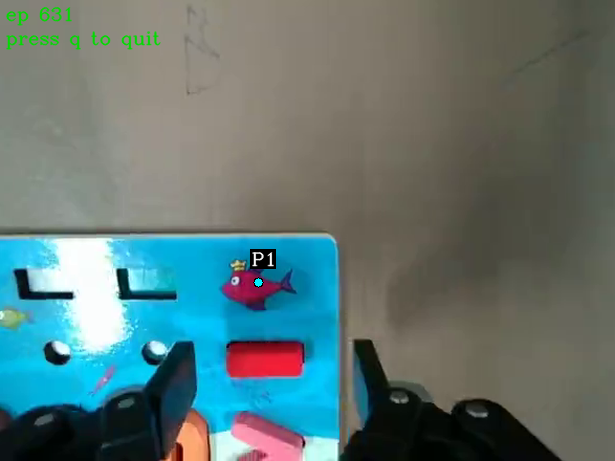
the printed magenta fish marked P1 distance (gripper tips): 3.1 centimeters
